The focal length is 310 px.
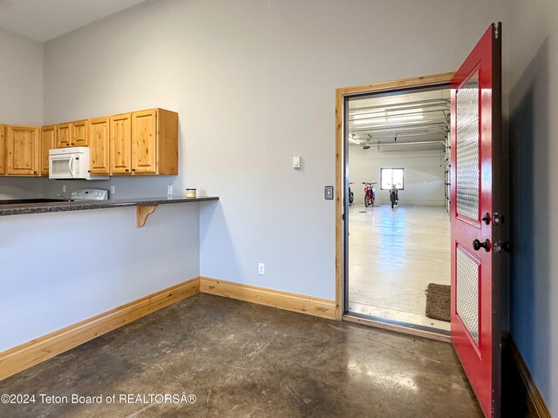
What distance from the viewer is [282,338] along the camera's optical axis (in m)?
2.48

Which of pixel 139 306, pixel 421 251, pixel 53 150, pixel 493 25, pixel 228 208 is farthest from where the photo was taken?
pixel 421 251

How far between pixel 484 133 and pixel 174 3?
3.73 meters

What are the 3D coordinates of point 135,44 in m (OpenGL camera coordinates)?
(-1.86, 2.14, -3.96)

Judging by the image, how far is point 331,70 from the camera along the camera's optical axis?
2789mm

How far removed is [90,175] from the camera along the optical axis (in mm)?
4203

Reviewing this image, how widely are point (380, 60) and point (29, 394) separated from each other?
134 inches

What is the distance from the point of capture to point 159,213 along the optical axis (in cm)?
308

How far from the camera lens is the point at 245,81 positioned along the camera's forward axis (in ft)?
10.5

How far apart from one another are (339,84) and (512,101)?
1.31m

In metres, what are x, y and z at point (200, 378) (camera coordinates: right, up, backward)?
(-0.50, -1.08, -1.95)

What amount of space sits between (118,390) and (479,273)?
2180mm

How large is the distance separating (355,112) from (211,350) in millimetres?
6659

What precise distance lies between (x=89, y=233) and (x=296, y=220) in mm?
1786

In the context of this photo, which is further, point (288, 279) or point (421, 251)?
point (421, 251)

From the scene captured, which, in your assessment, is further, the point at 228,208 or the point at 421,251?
the point at 421,251

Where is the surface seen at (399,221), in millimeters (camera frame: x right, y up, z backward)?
(3770, -395, -9523)

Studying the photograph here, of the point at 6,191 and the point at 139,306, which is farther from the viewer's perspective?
the point at 6,191

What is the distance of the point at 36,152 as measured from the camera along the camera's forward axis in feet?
15.1

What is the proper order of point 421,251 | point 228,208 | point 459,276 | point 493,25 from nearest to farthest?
point 493,25
point 459,276
point 228,208
point 421,251

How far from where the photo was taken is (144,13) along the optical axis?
3.88 meters

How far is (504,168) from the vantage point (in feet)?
7.18

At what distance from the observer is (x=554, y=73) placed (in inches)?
53.5
